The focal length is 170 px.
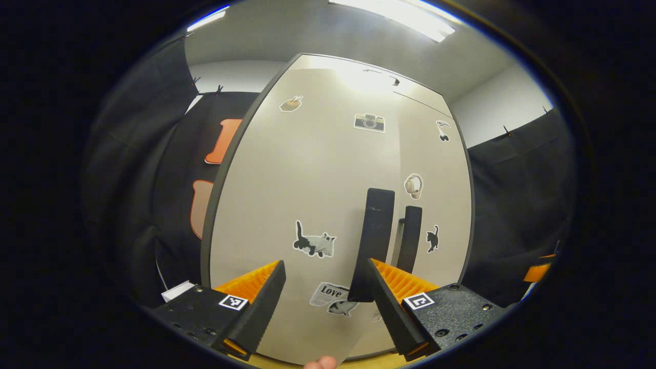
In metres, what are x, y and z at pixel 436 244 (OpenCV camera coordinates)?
(0.204, 0.119, 0.236)

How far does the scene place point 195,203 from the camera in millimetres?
579

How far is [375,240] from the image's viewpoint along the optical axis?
0.164 metres

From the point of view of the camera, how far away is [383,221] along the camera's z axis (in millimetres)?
172

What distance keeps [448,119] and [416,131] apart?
19.0cm

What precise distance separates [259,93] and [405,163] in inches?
38.67

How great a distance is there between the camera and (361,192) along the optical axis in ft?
0.779

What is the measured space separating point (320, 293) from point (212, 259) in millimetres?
167

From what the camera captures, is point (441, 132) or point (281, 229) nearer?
point (281, 229)

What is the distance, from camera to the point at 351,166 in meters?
0.247

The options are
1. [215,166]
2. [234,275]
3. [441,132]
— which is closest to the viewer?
[234,275]

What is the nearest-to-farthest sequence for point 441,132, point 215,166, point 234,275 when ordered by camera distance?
point 234,275, point 441,132, point 215,166

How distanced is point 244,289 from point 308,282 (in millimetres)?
132

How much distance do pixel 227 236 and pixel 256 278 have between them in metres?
0.121

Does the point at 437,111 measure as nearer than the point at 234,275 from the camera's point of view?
No

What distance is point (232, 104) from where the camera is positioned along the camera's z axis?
2.452 feet

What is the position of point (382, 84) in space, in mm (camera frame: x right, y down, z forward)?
(148, -309, 333)

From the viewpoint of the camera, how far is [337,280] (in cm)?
19.7

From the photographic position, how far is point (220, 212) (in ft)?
0.649

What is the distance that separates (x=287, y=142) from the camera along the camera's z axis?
0.793 ft

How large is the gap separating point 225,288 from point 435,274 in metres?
0.332

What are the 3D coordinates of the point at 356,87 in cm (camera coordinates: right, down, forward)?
(7.0, -26.1, 30.9)

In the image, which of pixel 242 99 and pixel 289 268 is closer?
pixel 289 268
